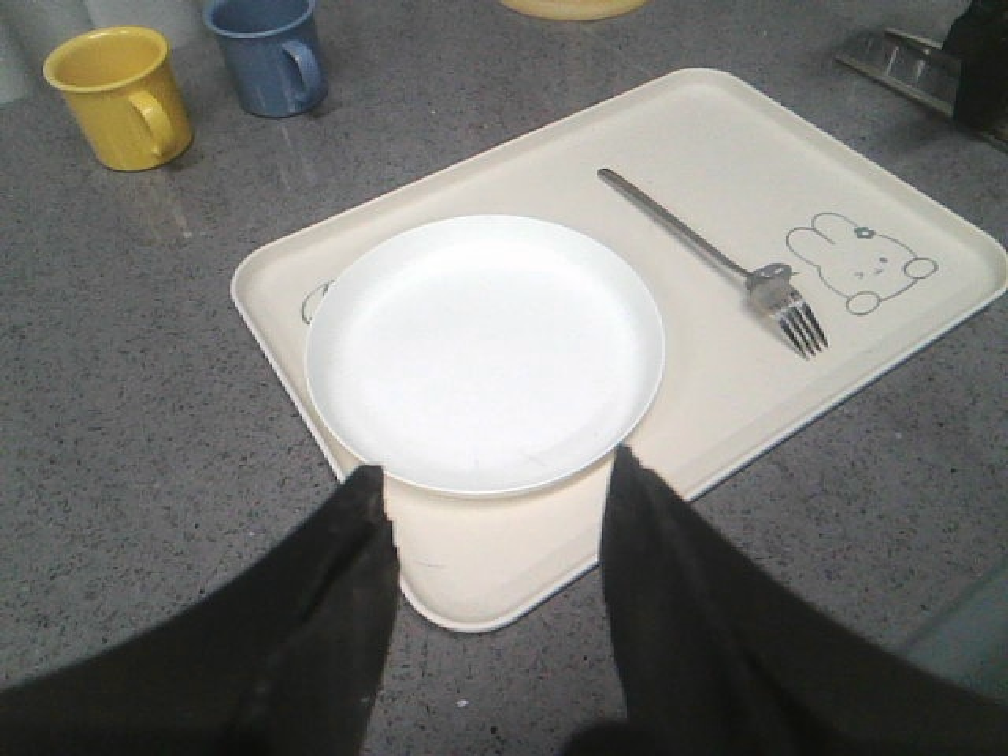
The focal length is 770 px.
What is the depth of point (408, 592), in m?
0.32
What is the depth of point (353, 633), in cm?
9.3
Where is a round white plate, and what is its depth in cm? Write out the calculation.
Pixel: (484, 358)
Edge pixels: (307, 355), (663, 355)
Span in the image = 663 - 307 = 356 px
Real span ≈ 18.1 cm
Distance = focal length × real span / span in the image = 770 × 18.1 / 356 = 39.1 cm
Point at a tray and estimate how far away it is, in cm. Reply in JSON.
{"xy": [890, 266], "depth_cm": 44.1}
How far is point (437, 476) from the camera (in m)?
0.36
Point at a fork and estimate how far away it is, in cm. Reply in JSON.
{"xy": [775, 298], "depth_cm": 41.0}
